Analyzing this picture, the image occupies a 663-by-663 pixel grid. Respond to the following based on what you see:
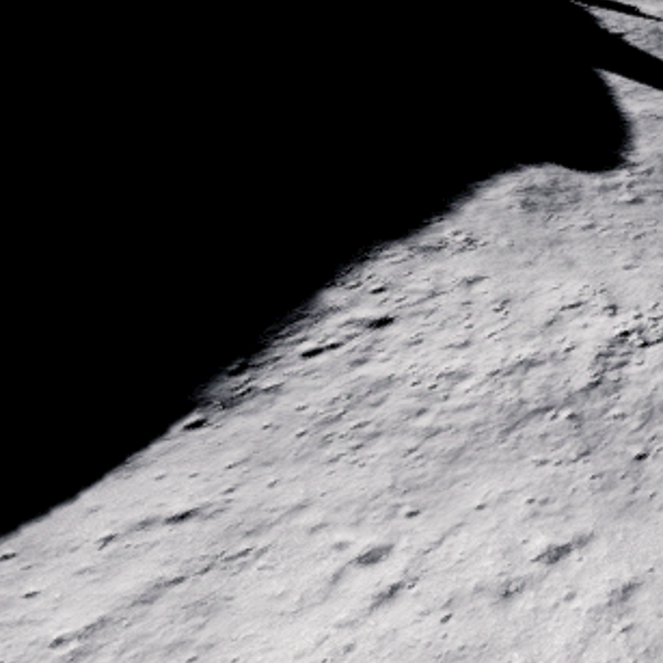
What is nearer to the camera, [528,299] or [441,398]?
[441,398]

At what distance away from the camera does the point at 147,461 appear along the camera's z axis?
51.8 ft

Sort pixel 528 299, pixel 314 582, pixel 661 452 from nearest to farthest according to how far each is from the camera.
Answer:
1. pixel 314 582
2. pixel 661 452
3. pixel 528 299

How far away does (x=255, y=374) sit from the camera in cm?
1838

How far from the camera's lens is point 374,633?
11.0 meters

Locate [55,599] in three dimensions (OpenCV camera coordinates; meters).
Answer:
(-4.73, 4.73, 12.60)

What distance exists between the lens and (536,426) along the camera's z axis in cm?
1547

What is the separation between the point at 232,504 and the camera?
47.3ft

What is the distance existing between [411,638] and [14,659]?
631cm

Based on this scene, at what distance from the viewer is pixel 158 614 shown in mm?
12049

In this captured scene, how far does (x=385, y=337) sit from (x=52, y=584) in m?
10.1

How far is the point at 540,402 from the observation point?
1625 cm

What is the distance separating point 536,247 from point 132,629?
58.5 feet

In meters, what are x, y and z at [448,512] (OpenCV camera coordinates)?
(2.32, 3.64, 13.37)

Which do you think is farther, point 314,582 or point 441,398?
point 441,398

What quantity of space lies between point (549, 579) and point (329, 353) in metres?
9.31

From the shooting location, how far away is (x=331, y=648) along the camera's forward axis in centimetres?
1087

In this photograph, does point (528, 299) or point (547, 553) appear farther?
point (528, 299)

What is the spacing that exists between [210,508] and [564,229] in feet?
56.2

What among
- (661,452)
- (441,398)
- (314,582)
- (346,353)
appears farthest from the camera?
(346,353)

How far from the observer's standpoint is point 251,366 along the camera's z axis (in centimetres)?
1870

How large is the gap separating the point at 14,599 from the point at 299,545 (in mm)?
4851

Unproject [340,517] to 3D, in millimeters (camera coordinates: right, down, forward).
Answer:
(173, 3742, 13696)
